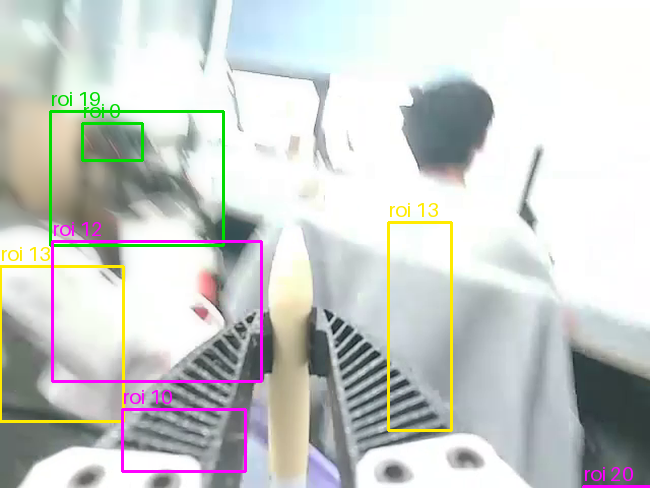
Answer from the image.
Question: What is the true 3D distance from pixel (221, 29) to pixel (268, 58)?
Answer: 1.2 feet

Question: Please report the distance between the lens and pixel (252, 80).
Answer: 8.1 feet

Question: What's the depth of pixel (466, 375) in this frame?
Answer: 2.0 feet

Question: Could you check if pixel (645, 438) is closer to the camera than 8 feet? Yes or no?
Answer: yes

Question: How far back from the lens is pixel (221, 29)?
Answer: 9.2 feet

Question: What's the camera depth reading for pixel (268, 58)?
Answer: 8.8 feet

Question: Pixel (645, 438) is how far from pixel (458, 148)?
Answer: 3.3 feet

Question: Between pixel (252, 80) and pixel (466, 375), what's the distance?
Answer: 7.2 feet

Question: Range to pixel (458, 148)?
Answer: 3.3 feet

